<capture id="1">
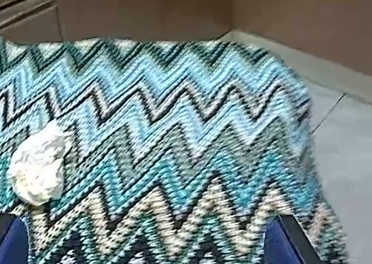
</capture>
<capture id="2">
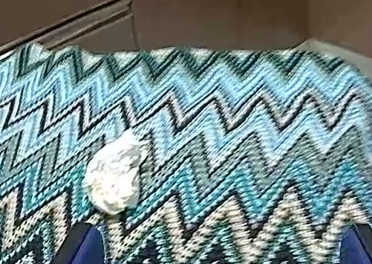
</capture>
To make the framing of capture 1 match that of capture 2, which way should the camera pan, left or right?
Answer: left
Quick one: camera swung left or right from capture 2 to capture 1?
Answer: right
